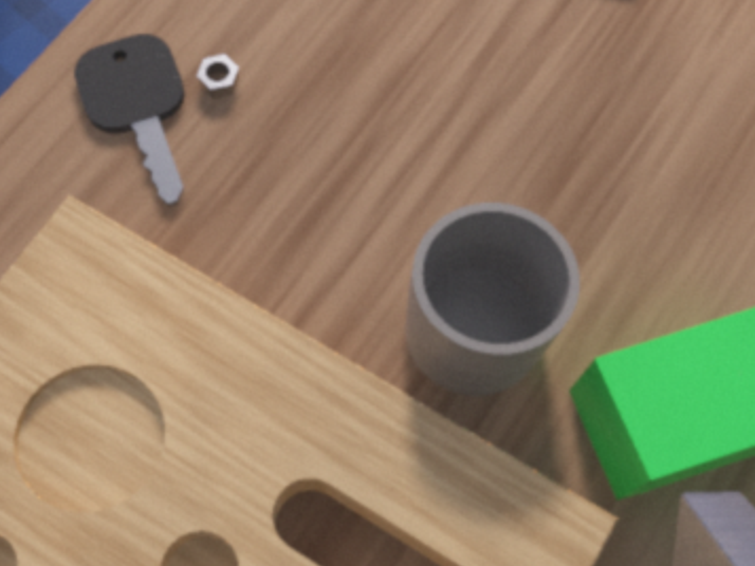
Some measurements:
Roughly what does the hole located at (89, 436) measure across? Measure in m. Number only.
0.034
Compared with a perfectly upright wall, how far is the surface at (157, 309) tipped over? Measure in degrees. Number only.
90
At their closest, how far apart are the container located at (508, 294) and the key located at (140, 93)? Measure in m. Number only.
0.065
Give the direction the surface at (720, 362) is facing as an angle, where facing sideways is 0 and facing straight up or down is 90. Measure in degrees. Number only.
90
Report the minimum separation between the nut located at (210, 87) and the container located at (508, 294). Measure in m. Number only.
0.075
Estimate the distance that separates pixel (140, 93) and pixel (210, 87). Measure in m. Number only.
0.019
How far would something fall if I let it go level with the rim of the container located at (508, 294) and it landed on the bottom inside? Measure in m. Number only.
0.028
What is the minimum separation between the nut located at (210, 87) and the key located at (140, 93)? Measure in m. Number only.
0.004
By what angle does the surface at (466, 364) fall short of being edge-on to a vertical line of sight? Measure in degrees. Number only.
1
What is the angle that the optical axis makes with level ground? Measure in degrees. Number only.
66
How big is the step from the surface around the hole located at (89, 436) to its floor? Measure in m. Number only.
0.003
